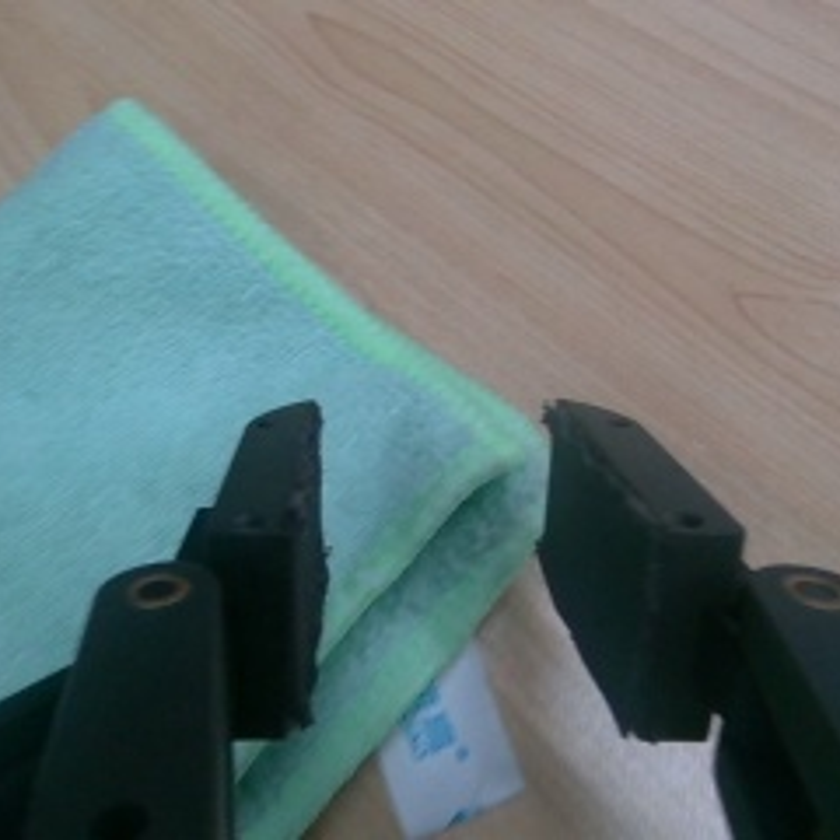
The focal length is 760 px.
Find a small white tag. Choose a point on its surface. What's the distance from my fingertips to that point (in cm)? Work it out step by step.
Where the fingertips would meet: at (429, 463), depth ≈ 11.2 cm
Small white tag: at (449, 768), depth ≈ 12.1 cm
Ahead = object depth - fingertip depth = 12.1 - 11.2 = 0.9 cm
Right of the fingertips ≈ 0.4 cm
Down from the fingertips ≈ 4.9 cm
Distance = √(ahead² + right² + down²) = √(0.9² + 0.4² + 4.9²) = 5.0 cm
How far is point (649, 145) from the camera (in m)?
0.170
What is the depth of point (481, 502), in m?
0.120
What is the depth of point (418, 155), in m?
0.173
